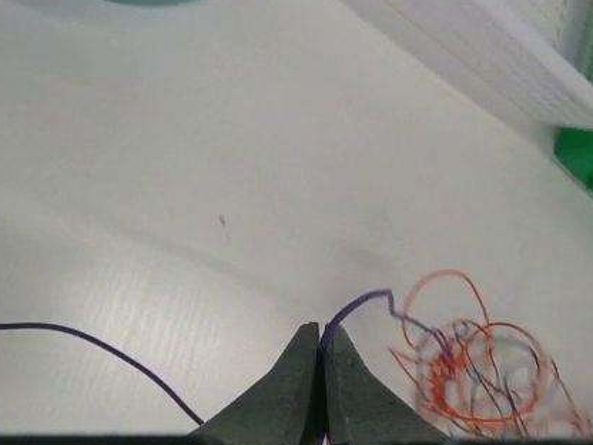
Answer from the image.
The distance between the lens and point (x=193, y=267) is 36 centimetres.
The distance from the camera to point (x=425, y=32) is 43 centimetres.
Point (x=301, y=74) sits 40 centimetres from the camera.
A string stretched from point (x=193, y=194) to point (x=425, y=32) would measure 22 centimetres.
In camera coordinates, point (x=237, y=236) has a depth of 37 centimetres.
